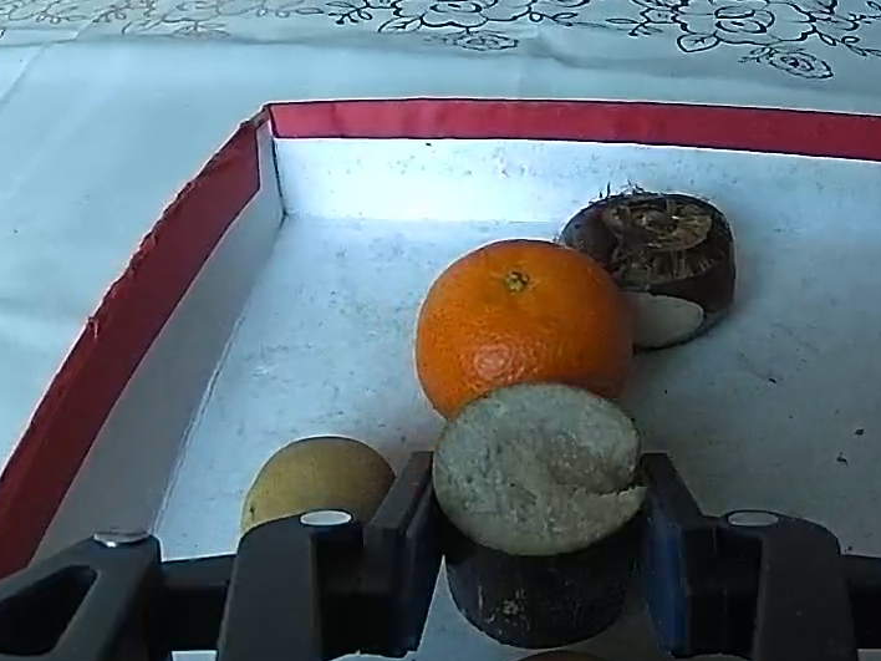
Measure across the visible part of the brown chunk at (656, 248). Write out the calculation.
Real size ~ 3.8 cm
Edge pixels: (618, 194), (710, 324)
Size in pixels = sqrt((710 - 618)**2 + (324 - 194)**2) = 159 px
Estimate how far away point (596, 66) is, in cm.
33.6
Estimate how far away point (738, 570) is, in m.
0.100
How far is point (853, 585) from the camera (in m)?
0.092
